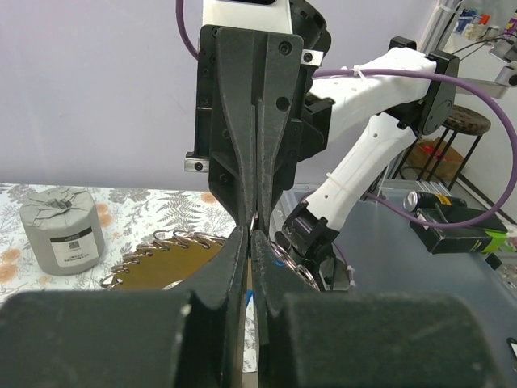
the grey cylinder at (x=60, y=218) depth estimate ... 48.8 cm
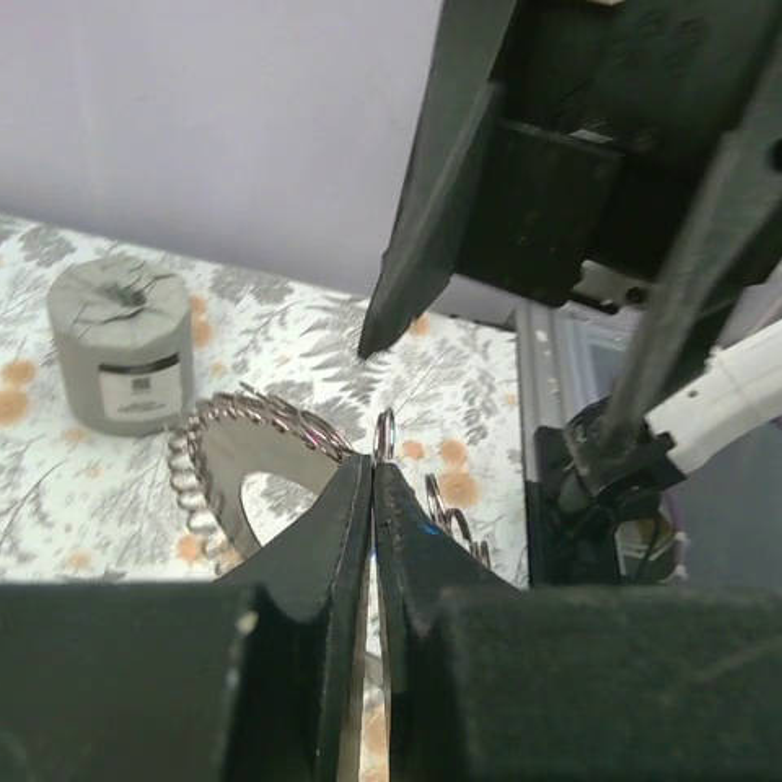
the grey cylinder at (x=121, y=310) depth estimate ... 48.8 cm
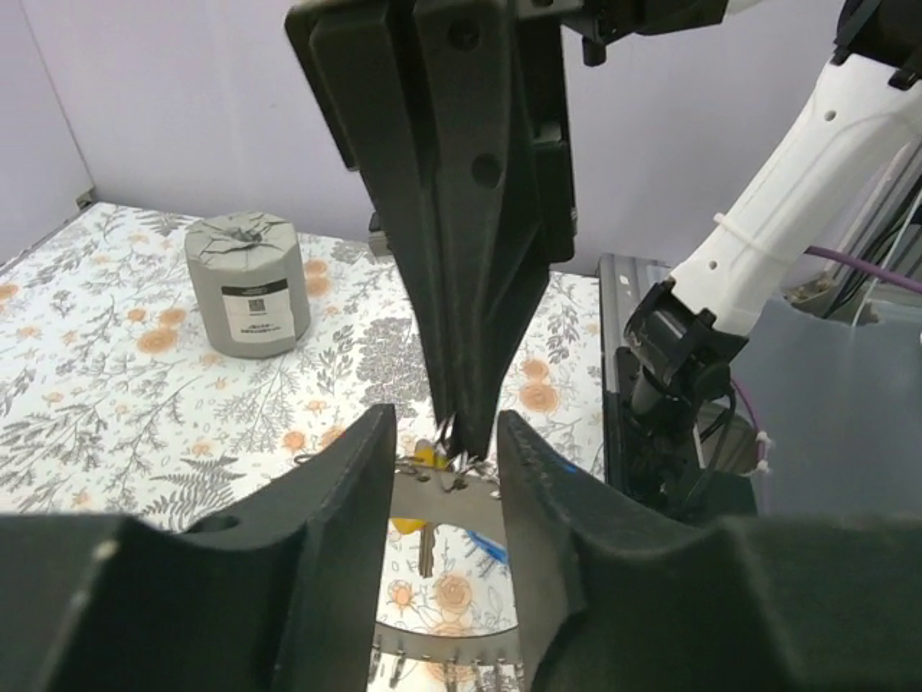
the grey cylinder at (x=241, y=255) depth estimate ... 52.5 cm
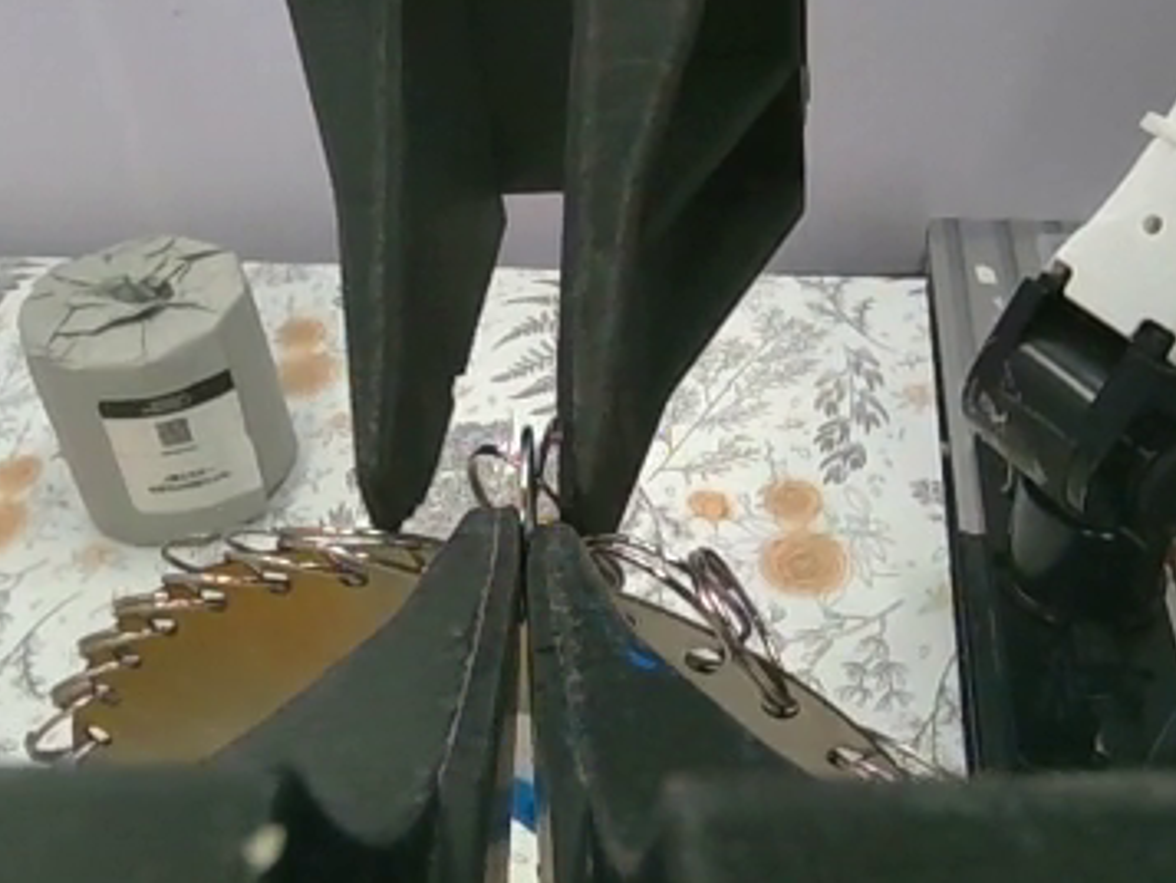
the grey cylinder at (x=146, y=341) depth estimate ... 57.3 cm
